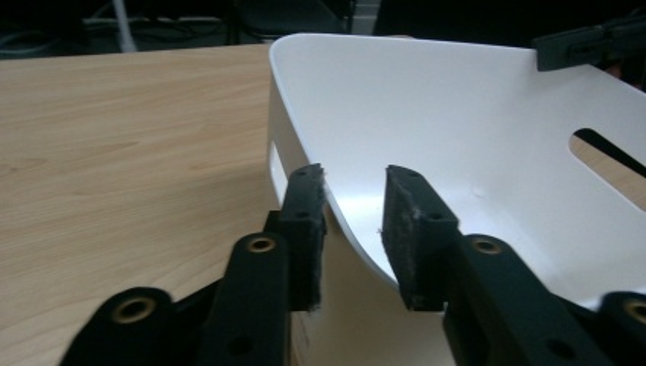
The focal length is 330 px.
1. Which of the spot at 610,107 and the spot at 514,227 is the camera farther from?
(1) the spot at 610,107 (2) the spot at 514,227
2
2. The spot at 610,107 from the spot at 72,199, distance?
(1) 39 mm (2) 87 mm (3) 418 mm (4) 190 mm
3
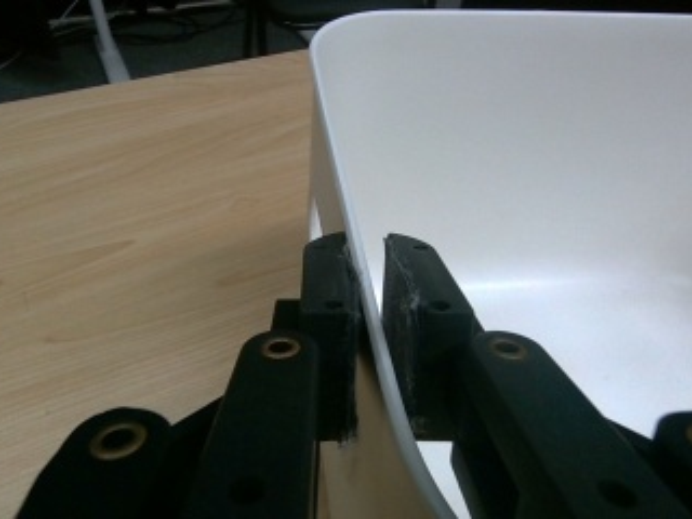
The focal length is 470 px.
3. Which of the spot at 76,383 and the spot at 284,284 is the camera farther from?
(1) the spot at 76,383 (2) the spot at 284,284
2
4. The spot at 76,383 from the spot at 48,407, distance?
15 mm
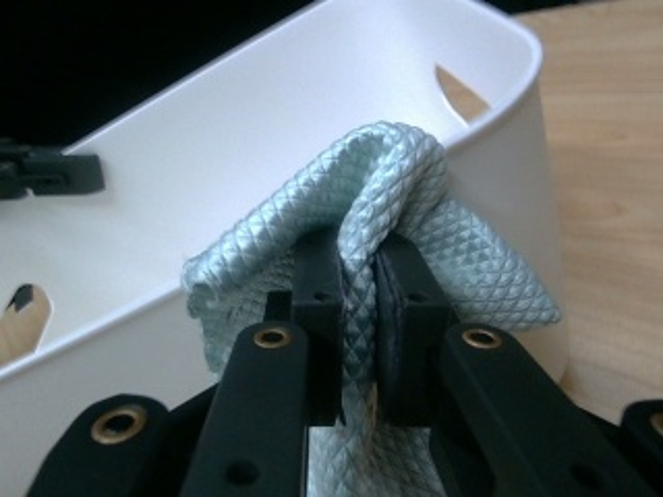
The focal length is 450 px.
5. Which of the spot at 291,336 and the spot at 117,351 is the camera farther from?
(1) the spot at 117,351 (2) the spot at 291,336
1
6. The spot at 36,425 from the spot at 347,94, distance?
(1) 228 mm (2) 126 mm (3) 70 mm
1
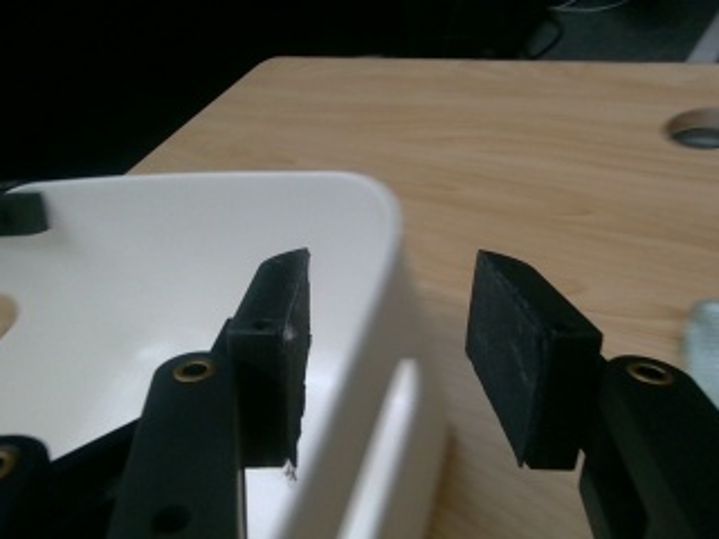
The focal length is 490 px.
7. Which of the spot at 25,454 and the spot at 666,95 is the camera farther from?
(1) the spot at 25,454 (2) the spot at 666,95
2
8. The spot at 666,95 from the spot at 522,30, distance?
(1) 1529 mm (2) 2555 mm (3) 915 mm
1
